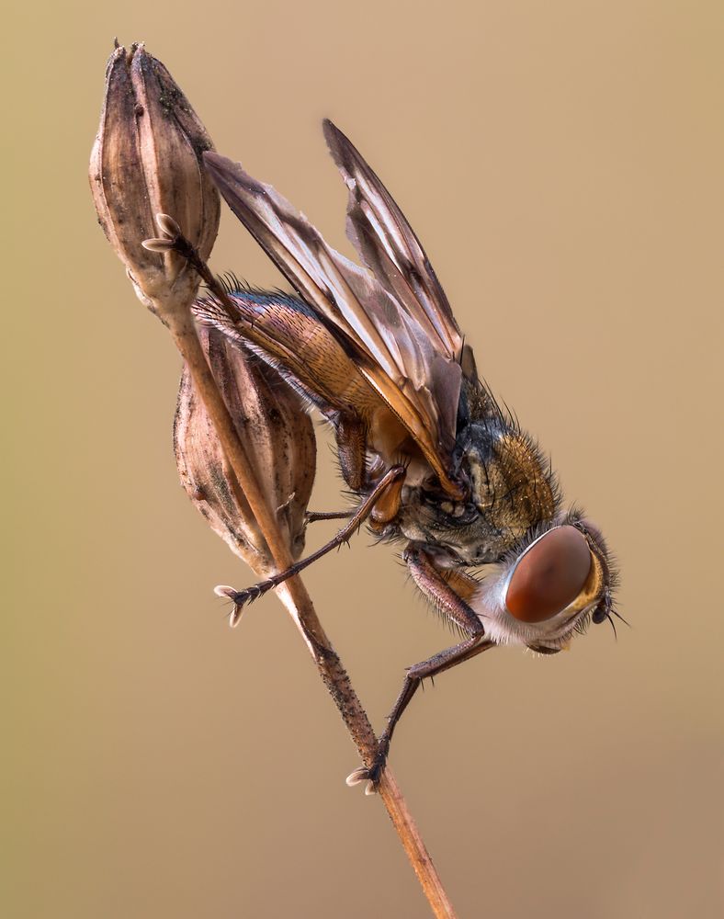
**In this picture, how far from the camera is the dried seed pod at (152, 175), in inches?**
About 1.0 inches from the camera.

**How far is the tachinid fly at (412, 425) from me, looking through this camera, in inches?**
About 1.1 inches from the camera.

